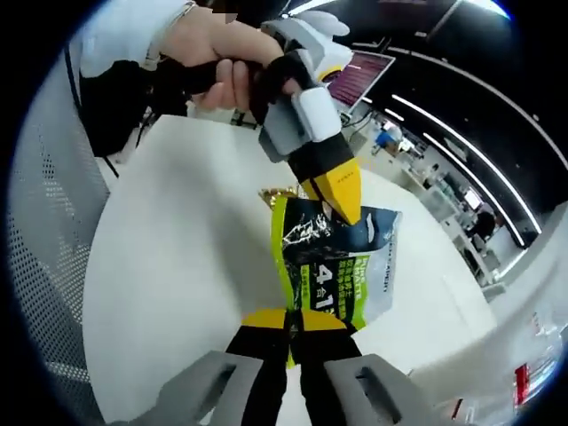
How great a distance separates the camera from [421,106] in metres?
3.405

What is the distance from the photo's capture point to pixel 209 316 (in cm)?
10.5

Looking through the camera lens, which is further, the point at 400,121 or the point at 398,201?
the point at 400,121

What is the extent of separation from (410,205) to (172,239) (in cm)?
75.7

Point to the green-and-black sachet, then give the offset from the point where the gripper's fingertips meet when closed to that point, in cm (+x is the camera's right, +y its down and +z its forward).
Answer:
(330,271), offset (1.5, -2.0, 0.2)

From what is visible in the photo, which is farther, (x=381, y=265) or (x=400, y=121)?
(x=400, y=121)

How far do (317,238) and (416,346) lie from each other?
0.656 ft

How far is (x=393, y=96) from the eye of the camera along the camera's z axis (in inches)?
147.59

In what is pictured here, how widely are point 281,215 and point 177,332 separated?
102 millimetres

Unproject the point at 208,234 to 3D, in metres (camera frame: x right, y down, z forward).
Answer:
(-0.074, 0.011, 0.151)

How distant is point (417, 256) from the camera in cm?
33.2

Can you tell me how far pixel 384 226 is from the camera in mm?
157

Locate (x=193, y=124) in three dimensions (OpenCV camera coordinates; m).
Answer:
(-0.193, -0.187, 0.291)

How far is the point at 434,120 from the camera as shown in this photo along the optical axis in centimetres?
335.5

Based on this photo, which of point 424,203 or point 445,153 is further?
point 445,153

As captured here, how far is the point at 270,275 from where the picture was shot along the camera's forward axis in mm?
153

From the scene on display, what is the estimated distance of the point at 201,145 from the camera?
24.7 cm

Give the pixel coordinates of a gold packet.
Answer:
(277, 193)

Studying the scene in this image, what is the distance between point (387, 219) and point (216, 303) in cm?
15.9
